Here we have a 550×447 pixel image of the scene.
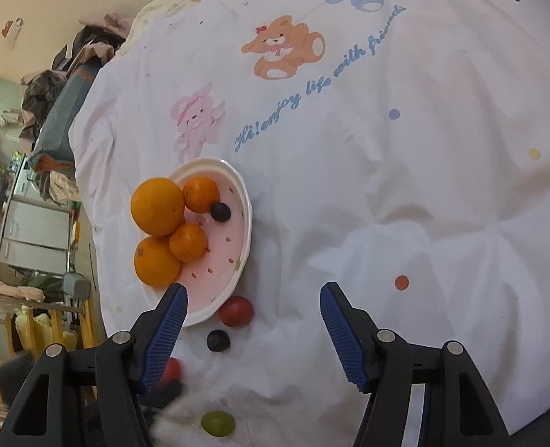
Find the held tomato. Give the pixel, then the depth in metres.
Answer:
(171, 370), 0.192 metres

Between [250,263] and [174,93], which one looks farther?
[174,93]

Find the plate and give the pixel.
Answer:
[241,204]

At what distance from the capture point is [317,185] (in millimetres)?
217

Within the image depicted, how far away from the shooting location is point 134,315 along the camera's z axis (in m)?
0.302

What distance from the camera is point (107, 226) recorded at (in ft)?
1.232

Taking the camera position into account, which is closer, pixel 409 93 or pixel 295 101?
pixel 409 93

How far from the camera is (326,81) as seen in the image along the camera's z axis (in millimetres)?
236

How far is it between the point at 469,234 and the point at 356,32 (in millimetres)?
244

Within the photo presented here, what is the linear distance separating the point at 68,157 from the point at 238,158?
502 mm

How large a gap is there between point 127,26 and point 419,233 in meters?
1.505

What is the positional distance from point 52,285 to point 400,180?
2590 millimetres

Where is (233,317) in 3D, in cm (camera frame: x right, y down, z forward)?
(-3.8, 8.7, 22.0)

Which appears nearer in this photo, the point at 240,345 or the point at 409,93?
the point at 409,93

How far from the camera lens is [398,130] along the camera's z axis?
0.596 feet

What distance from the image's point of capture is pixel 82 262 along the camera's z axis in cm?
174.1

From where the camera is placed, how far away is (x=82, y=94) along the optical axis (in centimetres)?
55.9

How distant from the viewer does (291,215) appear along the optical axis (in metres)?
0.221

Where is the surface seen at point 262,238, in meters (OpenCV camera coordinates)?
(-0.012, 0.015, 0.239)
